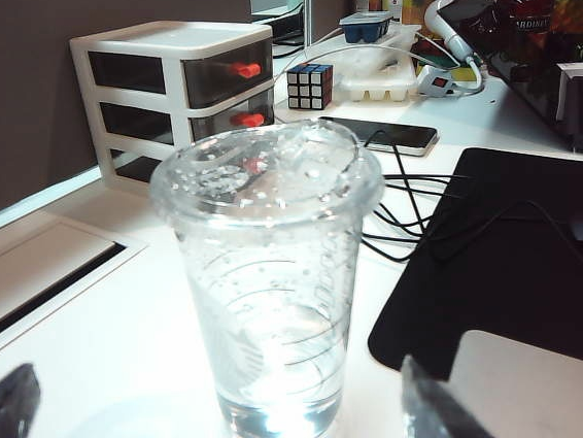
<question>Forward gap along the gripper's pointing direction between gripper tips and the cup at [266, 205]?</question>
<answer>3.1 in</answer>
